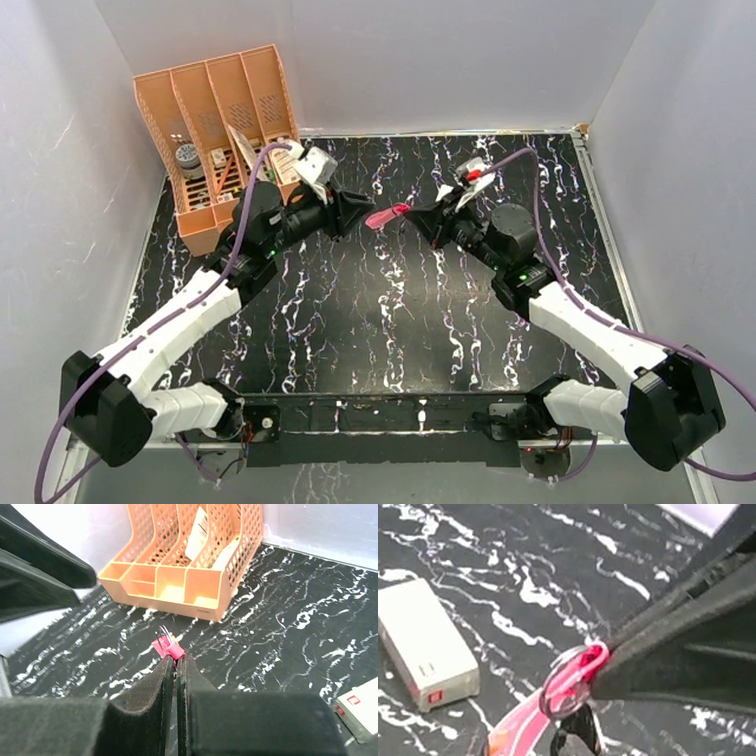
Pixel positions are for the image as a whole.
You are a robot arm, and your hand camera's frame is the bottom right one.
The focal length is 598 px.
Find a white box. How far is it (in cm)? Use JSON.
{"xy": [424, 641], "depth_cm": 49.6}
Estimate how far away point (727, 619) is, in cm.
20.3
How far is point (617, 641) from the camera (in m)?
0.214
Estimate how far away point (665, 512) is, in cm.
72.1
